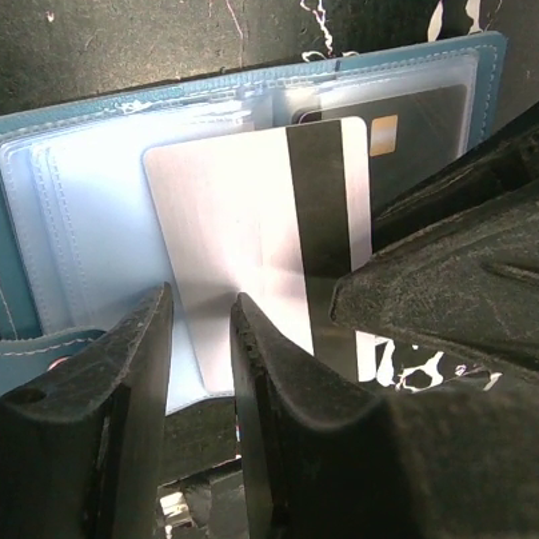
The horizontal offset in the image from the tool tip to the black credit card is 6.3 cm to the right.
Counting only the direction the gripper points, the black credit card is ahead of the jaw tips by 3.9 cm.
